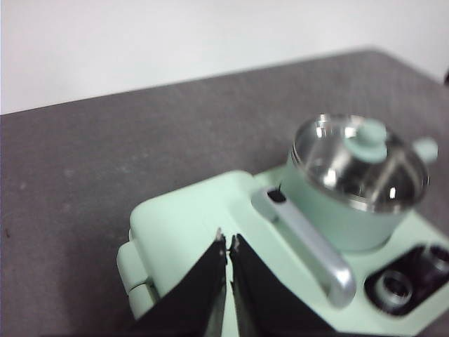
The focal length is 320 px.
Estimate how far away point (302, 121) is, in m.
0.67
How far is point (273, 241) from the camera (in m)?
0.35
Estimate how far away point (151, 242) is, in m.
0.33
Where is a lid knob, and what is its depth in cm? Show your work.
Pixel: (367, 145)
Opposite edges: (358, 128), (384, 158)
Apparent size = √((384 − 358)² + (158 − 128)²) = 40 px
Physical size ≈ 4.8 cm
Distance from the camera = focal length × physical size ÷ apparent size = 320 × 4.8 ÷ 40 = 38.4 cm
